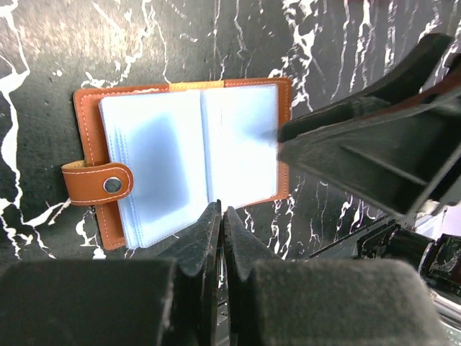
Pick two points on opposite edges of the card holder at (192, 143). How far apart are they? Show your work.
True size ≈ 9.9 cm
Edges: (173, 83), (183, 227)
Size in the image = √((183 − 173)² + (227 − 83)²) = 144 px
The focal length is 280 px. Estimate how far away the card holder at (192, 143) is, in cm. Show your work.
Distance = focal length × true size / size in the image = 280 × 9.9 / 144 = 19.2 cm
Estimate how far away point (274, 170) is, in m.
0.238
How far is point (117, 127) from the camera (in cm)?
15.5
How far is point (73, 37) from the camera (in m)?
0.149
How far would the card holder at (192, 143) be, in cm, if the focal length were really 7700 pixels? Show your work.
Distance = focal length × true size / size in the image = 7700 × 9.9 / 144 = 529.4 cm
